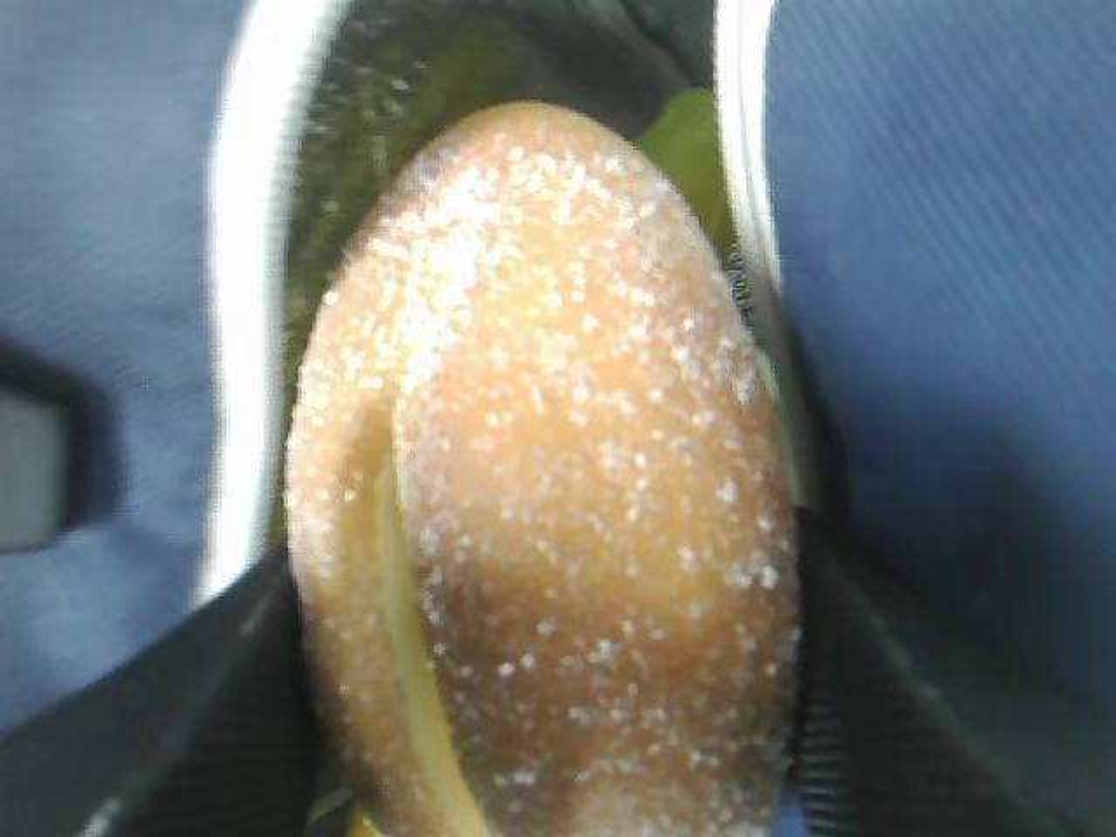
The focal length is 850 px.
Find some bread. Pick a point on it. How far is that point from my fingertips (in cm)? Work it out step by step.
Where the fingertips would meet: at (553, 566), depth ~ 12.1 cm
Bread: at (541, 510), depth ~ 8.1 cm
Ahead = object depth - fingertip depth = 8.1 - 12.1 = -4.0 cm
Right of the fingertips ~ -0.1 cm
Down from the fingertips ~ -1.4 cm
Total distance = sqrt(ahead**2 + right**2 + down**2) = sqrt((-4.0)**2 + (-0.1)**2 + (-1.4)**2) = 4.2 cm
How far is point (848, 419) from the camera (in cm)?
10.3
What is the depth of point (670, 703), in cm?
8.4
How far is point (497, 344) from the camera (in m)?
0.082
